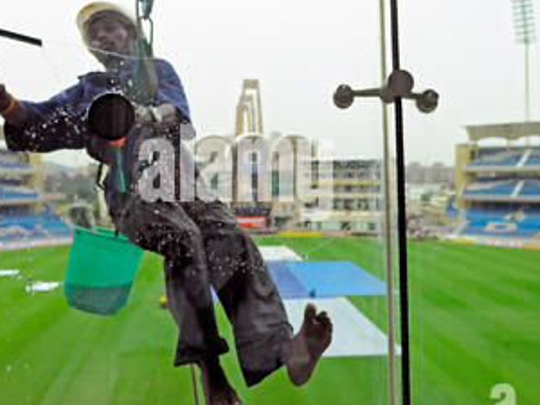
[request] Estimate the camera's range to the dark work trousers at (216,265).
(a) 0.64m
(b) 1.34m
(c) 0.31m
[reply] b
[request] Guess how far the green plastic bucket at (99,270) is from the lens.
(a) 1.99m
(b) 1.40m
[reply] b
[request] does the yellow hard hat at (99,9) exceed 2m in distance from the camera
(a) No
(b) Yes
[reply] a
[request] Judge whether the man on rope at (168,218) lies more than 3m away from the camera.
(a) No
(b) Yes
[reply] a
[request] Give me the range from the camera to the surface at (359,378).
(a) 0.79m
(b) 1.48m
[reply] b
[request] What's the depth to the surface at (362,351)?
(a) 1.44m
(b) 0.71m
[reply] a
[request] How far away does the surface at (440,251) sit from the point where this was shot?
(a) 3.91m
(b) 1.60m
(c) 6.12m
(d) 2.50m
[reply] b
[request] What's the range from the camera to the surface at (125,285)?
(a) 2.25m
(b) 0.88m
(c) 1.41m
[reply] c
